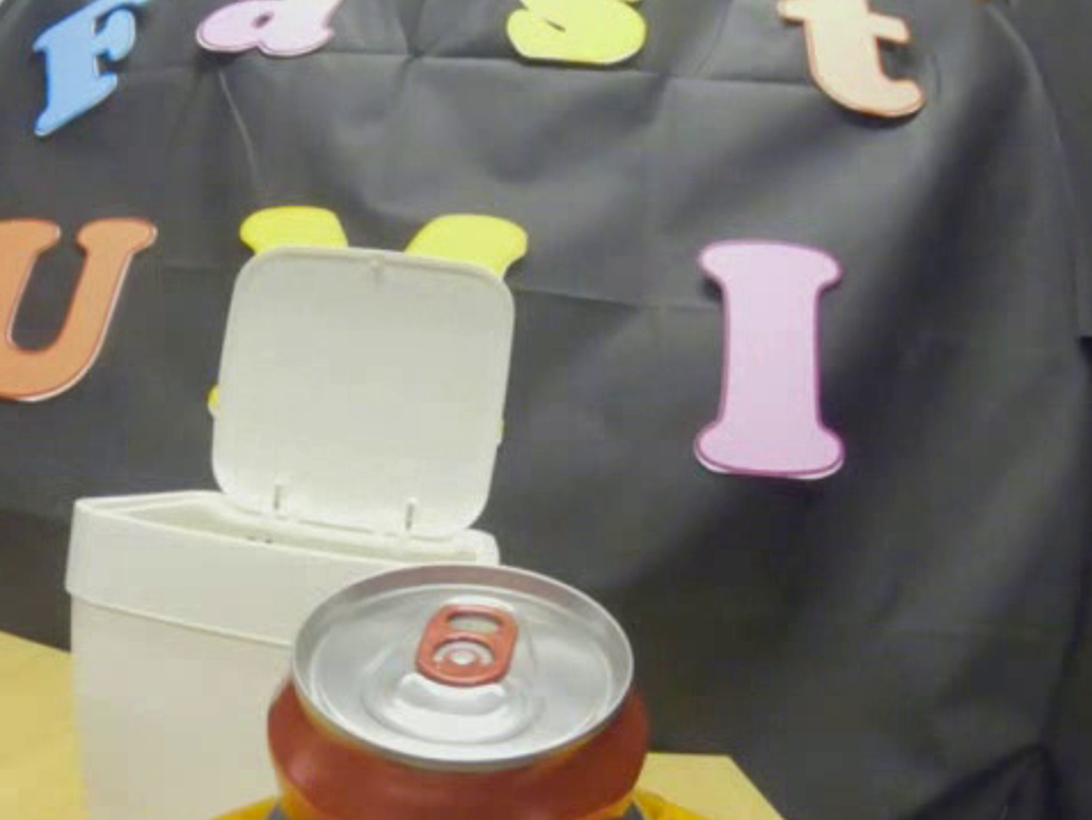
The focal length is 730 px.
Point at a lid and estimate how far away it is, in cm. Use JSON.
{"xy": [360, 369], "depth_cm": 47.5}
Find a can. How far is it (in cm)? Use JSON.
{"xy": [452, 724], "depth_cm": 10.0}
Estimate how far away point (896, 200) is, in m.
0.712
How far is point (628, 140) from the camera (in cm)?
81.4
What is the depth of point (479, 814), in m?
0.094
